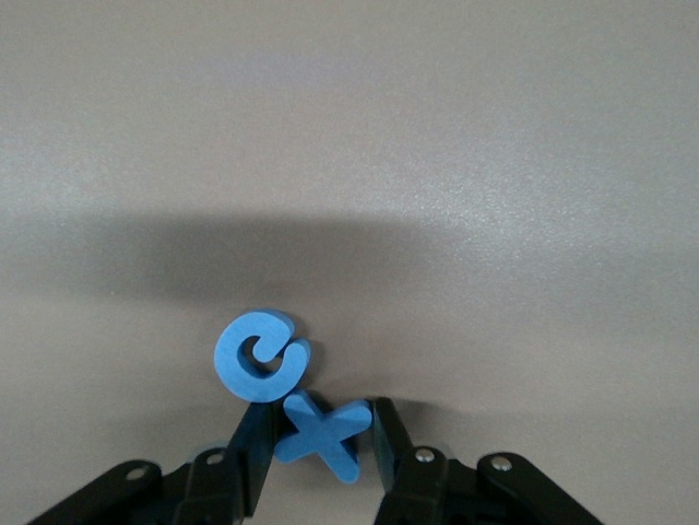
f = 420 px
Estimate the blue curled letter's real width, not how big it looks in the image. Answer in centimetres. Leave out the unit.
3.2
